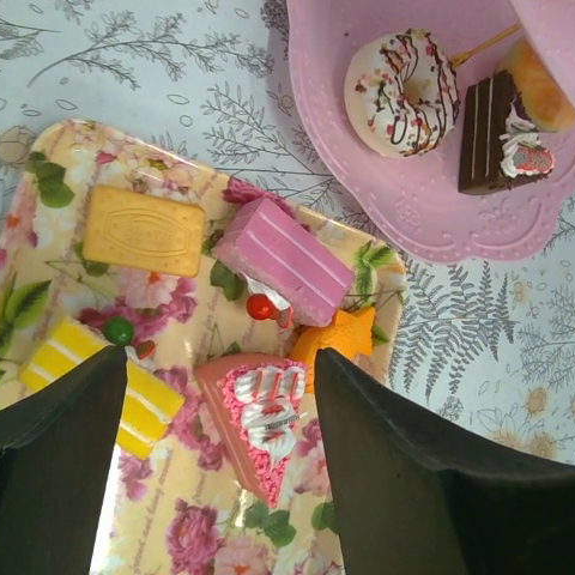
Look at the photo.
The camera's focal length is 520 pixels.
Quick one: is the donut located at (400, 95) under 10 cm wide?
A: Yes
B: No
A

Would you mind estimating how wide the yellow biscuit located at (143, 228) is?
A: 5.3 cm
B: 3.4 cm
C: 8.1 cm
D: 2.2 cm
B

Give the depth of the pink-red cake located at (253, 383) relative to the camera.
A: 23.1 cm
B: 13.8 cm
A

